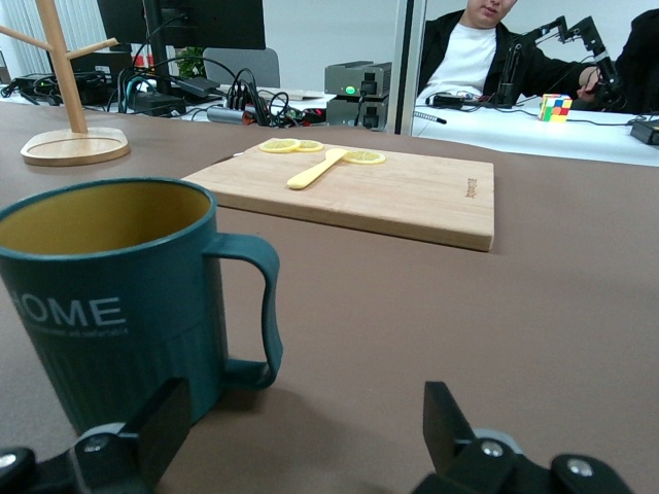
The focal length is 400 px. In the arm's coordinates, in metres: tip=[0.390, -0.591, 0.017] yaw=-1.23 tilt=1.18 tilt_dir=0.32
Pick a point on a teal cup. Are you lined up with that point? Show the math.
Teal cup: at (114, 298)
Where the gripper would land, going straight down: (308, 444)
Error right in the image ≈ -0.064 m
Error up in the image ≈ -0.005 m, ignoring height (the point only appears above the landing spot because of the viewpoint)
Image right, in the arm's axes = (cos(yaw), sin(yaw)) = (cos(-1.23), sin(-1.23)) = (0.334, -0.942)
Image up, in the arm's axes = (-sin(yaw), cos(yaw)) = (0.942, 0.334)
Move = error right × image right + error up × image up = -0.064 × (0.334, -0.942) + (-0.005) × (0.942, 0.334) = (-0.026, 0.059) m
New position = tip + move = (0.390, -0.591) + (-0.026, 0.059) = (0.364, -0.532) m
Length of the move = √((-0.026)² + 0.059²) = 0.064 m
Lined up (within 0.02 m)? 0.064 ≥ 0.02, so no
